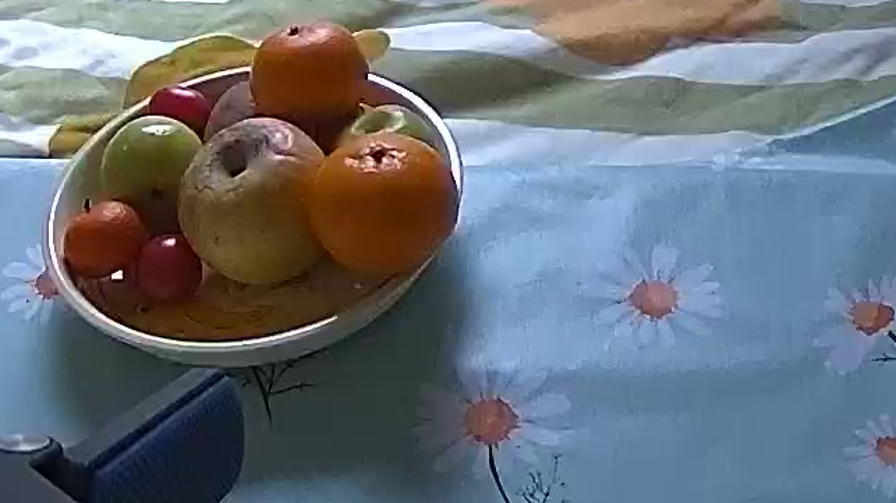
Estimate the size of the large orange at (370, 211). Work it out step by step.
Actual span ≈ 5.9 cm
Edge pixels: (322, 243), (445, 164)
Span in pixels = √((445 − 322)² + (243 − 164)²) = 146 px
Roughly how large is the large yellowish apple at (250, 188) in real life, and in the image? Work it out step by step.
Actual span ≈ 7.3 cm
Edge pixels: (249, 284), (251, 117)
Span in pixels = √((251 − 249)² + (284 − 117)²) = 167 px
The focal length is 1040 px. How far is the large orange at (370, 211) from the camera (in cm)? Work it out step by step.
Distance = focal length × actual span ÷ span in pixels = 1040 × 5.9 ÷ 146 = 42.0 cm
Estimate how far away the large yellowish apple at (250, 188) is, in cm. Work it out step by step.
Distance = focal length × actual span ÷ span in pixels = 1040 × 7.3 ÷ 167 = 45.5 cm
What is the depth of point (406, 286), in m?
0.420
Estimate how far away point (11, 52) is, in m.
0.952
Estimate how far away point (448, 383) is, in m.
0.418
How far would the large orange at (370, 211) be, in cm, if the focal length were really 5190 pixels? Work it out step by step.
Distance = focal length × actual span ÷ span in pixels = 5190 × 5.9 ÷ 146 = 209.7 cm
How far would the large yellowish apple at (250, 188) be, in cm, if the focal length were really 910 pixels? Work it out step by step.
Distance = focal length × actual span ÷ span in pixels = 910 × 7.3 ÷ 167 = 39.8 cm
